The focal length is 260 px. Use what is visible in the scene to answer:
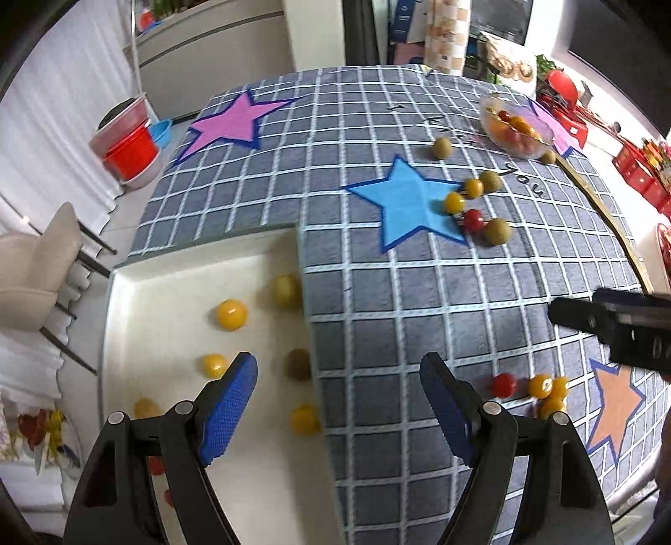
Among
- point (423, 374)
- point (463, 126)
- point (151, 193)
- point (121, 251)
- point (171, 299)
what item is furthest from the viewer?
point (151, 193)

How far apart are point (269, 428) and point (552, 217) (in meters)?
0.370

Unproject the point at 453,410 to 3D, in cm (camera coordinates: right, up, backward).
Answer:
(4.0, -4.4, -7.7)

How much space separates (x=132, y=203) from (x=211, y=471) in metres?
1.586

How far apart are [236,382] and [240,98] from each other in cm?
51.5

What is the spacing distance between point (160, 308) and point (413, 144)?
340 millimetres

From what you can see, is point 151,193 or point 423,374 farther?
point 151,193

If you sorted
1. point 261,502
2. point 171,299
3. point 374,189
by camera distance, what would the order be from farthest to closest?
1. point 374,189
2. point 171,299
3. point 261,502

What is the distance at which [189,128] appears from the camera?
35.5 centimetres

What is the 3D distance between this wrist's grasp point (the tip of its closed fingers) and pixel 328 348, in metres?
0.061

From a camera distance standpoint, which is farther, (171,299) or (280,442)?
(171,299)

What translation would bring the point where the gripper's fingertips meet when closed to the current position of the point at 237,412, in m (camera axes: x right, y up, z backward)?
(-0.039, -0.015, 0.042)

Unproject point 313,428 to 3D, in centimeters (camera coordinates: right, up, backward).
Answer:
(-1.6, -9.4, -15.2)

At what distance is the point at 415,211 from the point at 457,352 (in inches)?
5.36

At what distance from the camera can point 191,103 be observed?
127.9 centimetres

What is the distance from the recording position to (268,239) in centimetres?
20.9

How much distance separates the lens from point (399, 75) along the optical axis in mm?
360

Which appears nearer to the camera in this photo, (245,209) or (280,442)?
(280,442)

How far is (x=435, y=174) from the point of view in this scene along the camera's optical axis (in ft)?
0.840

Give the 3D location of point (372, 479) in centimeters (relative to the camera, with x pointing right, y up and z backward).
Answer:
(2.5, -13.9, -14.7)

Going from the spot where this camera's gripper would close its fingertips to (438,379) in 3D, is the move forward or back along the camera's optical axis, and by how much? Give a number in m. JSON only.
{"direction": "back", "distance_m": 0.037}

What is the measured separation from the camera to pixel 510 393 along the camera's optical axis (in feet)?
0.493

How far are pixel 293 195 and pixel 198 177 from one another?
0.493 ft

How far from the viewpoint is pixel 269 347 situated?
0.190 metres

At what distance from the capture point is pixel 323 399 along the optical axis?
17.4cm

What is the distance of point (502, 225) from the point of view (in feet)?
0.655

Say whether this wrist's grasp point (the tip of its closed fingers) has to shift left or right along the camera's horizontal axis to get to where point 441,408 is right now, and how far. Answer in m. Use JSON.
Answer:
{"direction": "right", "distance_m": 0.040}
